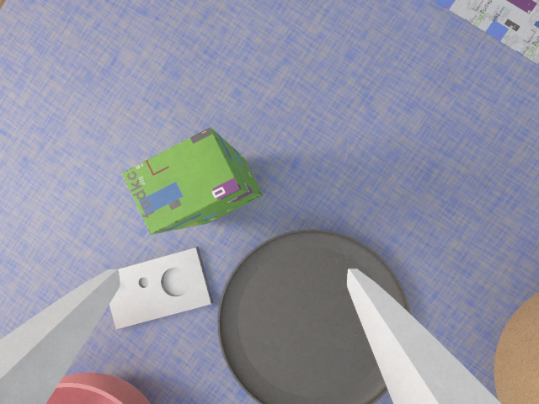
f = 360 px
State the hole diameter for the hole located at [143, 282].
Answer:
around 12 millimeters
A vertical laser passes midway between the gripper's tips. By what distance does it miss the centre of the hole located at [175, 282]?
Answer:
around 128 millimeters
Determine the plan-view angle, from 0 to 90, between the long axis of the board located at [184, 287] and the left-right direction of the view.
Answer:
around 16 degrees
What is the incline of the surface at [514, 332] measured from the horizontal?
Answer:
around 80 degrees
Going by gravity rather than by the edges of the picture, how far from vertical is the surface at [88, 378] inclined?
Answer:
around 8 degrees
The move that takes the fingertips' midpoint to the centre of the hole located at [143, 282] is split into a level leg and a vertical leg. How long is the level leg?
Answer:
around 163 millimeters
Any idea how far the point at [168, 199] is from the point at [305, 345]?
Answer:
around 248 millimeters
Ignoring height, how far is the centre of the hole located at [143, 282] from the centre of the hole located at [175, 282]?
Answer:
around 37 millimeters
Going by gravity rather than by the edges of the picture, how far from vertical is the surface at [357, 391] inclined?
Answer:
around 73 degrees
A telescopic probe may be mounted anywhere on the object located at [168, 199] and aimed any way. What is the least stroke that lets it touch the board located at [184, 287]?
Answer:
around 29 millimeters
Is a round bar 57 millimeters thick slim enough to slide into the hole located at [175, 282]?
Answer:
nope
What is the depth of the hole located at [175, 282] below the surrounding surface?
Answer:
around 8 millimeters
